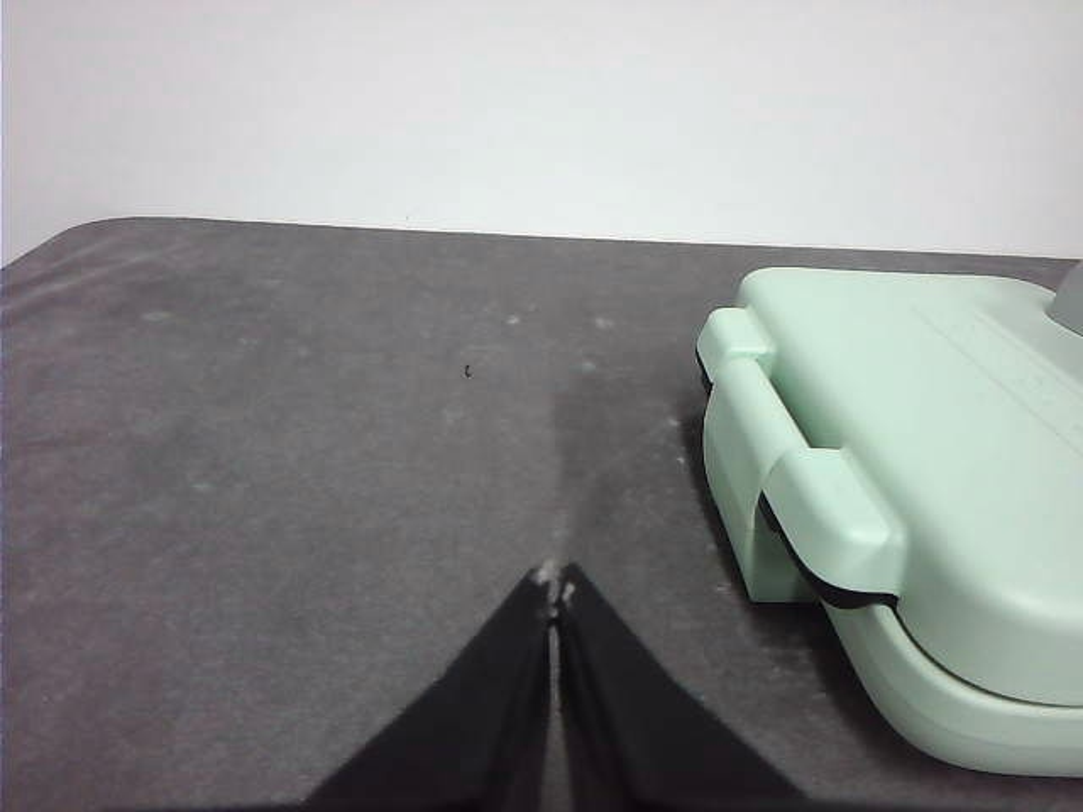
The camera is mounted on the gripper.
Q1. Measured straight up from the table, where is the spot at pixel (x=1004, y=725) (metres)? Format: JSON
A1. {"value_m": 0.049}

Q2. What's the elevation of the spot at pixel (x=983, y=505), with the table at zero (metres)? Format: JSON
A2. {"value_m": 0.087}

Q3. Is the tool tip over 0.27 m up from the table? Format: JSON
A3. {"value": false}

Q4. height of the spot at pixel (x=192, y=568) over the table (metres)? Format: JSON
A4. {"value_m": 0.000}

